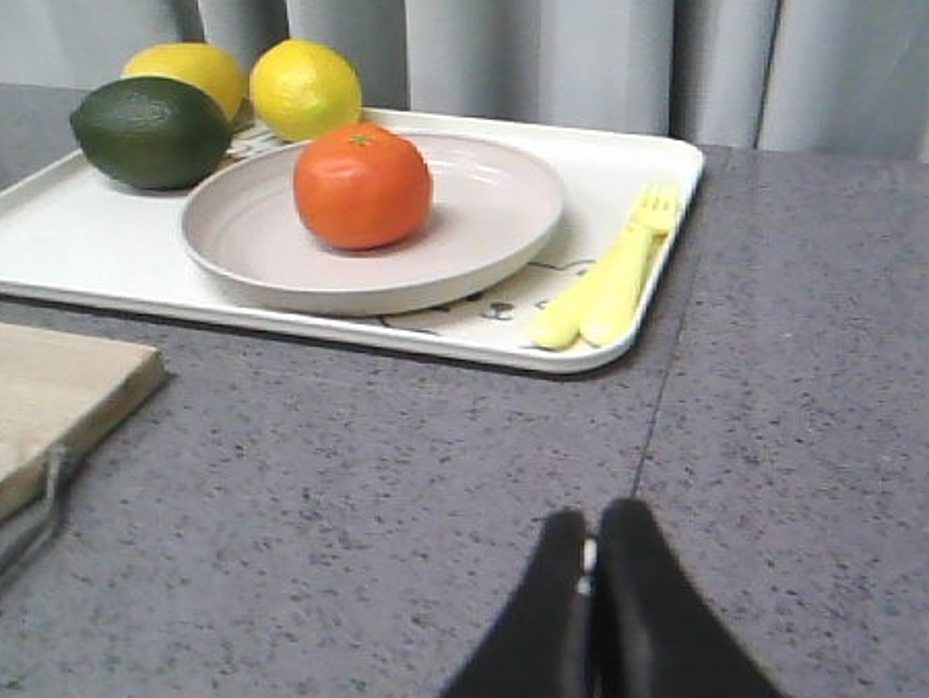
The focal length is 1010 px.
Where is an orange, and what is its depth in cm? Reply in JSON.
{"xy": [360, 178], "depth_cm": 50.8}
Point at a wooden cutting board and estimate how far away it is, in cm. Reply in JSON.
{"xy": [21, 391], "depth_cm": 40.9}
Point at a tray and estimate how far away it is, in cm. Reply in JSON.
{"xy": [71, 236], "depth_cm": 55.9}
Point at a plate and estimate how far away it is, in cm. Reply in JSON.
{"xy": [498, 199], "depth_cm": 60.4}
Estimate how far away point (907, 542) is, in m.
0.361
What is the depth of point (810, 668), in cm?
31.3
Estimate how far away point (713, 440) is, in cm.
41.0
